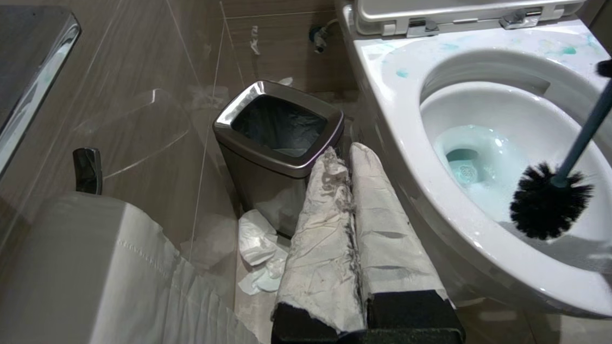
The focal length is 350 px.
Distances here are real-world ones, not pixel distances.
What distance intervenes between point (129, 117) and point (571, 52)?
0.665 metres

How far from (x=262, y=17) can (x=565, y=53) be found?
0.722m

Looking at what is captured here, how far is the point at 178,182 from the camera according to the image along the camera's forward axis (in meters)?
0.504

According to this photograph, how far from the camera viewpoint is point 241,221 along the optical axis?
811 mm

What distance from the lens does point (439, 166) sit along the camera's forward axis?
1.425ft

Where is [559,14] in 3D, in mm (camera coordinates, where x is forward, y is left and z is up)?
(591, -437, 271)

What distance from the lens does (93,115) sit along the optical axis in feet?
1.054

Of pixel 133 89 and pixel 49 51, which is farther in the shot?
pixel 133 89

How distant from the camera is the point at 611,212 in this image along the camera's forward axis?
17.98 inches

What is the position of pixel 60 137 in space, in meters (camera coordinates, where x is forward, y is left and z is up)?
(0.276, 0.192, 0.027)

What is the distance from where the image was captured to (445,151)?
0.672 m

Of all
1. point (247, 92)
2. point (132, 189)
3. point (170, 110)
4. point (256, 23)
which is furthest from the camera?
point (256, 23)

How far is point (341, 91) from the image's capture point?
1.189 meters

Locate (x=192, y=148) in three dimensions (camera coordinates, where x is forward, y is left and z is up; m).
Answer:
(0.586, 0.187, 0.039)

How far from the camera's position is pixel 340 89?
1.183 meters

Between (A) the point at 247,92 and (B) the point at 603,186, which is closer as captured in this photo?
(B) the point at 603,186

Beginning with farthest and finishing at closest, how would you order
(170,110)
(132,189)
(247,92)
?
(247,92) → (170,110) → (132,189)

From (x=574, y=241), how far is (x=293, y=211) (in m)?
0.479

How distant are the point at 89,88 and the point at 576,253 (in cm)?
60.2

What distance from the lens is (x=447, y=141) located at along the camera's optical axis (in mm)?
671

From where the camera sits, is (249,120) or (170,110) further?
(249,120)

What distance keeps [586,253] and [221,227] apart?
59.0cm

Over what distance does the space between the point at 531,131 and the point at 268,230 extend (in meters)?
0.563
